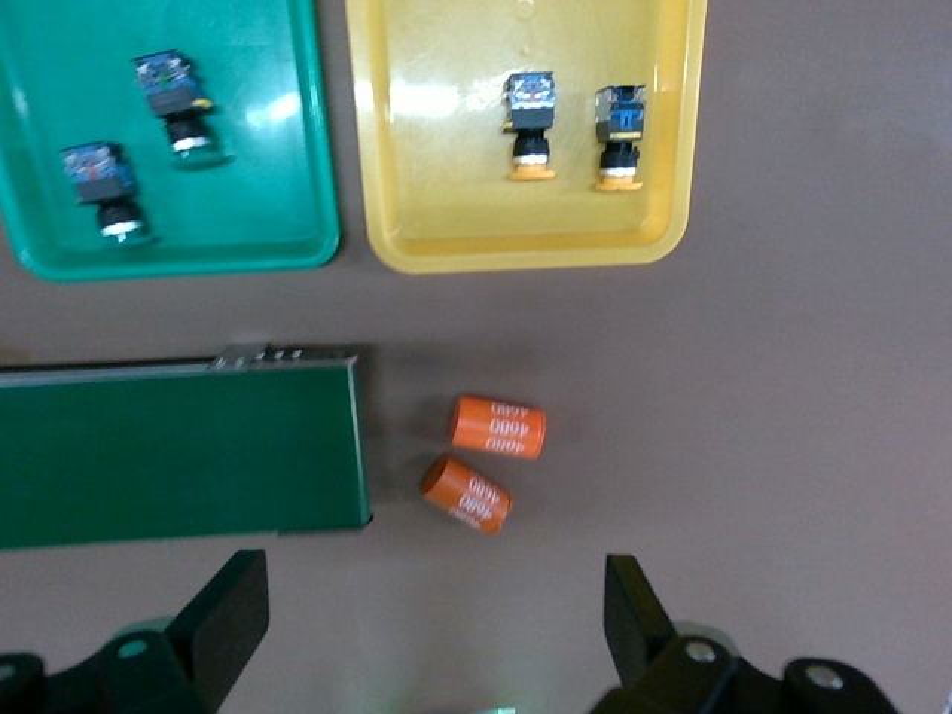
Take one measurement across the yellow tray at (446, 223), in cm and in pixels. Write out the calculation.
Real span ~ 26.8 cm
Opposite edges: (359, 136), (695, 136)
Span in pixels = 695 - 359 = 336 px
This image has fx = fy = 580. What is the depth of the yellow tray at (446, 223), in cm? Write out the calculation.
Distance from the camera = focal length * real span / span in pixels = 580 * 26.8 / 336 = 46.3 cm
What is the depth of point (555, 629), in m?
0.651
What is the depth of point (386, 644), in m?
0.638
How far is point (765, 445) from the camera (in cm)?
59.2
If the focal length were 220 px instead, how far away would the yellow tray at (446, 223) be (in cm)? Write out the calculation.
Distance from the camera = focal length * real span / span in pixels = 220 * 26.8 / 336 = 17.5 cm
